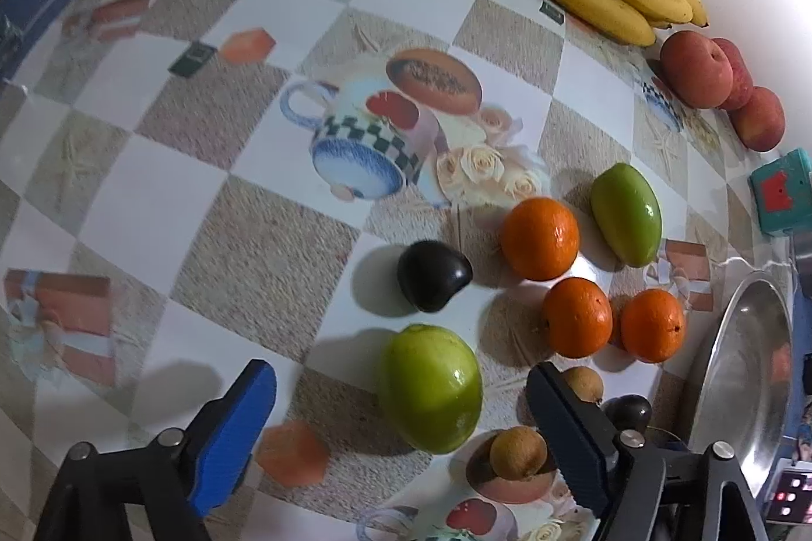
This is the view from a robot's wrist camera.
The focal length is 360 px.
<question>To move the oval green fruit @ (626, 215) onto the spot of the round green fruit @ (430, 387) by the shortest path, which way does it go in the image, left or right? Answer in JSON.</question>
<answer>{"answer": "left"}</answer>
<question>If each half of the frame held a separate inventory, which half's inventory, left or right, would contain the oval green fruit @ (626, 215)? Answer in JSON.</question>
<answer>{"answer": "right"}</answer>
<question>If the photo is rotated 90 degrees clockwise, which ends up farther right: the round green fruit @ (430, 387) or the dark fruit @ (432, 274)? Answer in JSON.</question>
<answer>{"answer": "the dark fruit"}</answer>
